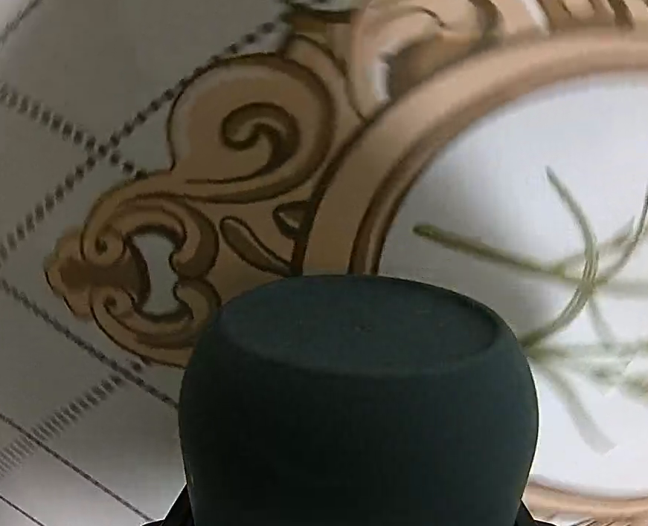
Query: For this image, determine the depth of the dark teal cup at (358, 488).
Result: 0.057 metres
Query: If you stretched a string from the dark teal cup at (358, 488) straight to the tablecloth at (611, 169), how long would it be?
Result: 0.083 metres
Query: pixel (618, 458) vs pixel (423, 344), which is further away
Result: pixel (618, 458)
Query: The tablecloth at (611, 169) — depth?
Result: 0.085 metres
Query: 0.04 metres: is pixel (422, 152) farther than that from the camera? True or false?
Result: true
Query: Depth of pixel (441, 300) from the viewer?
Result: 0.088 metres
Query: Please tell me whether pixel (359, 426) or pixel (30, 406) is farther from the camera.
Result: pixel (30, 406)
